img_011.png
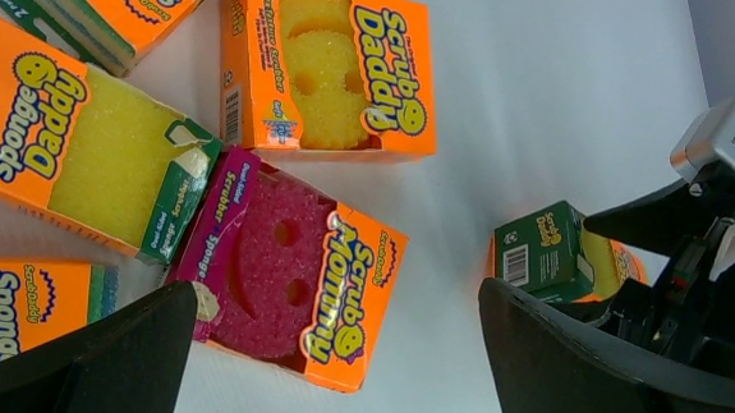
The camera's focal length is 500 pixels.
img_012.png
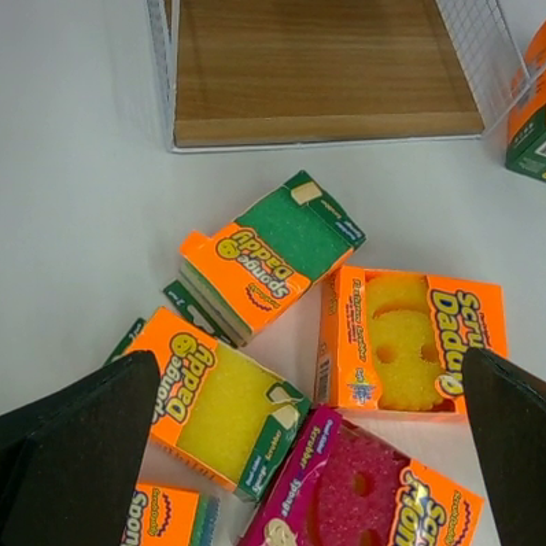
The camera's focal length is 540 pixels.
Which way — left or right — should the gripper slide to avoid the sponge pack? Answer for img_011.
Right
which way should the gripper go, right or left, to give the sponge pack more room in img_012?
Left
